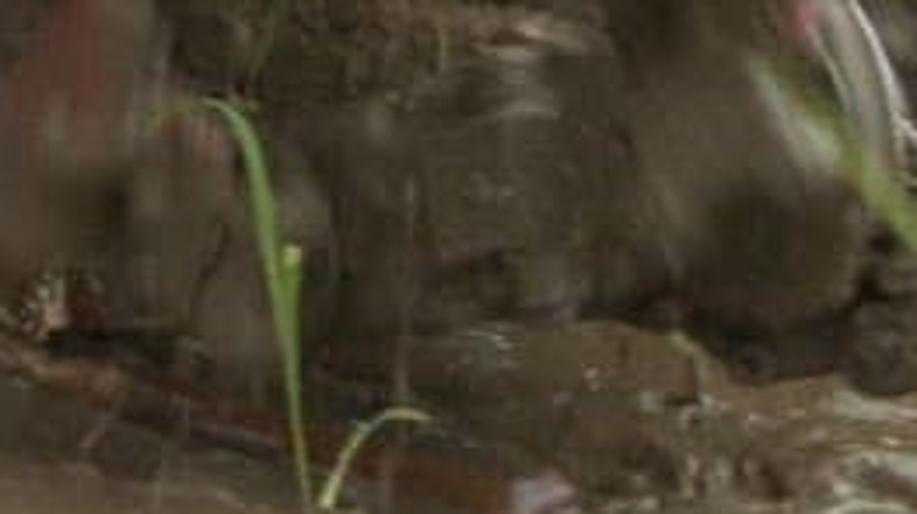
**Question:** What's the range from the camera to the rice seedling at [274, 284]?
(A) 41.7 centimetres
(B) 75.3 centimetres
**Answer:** B

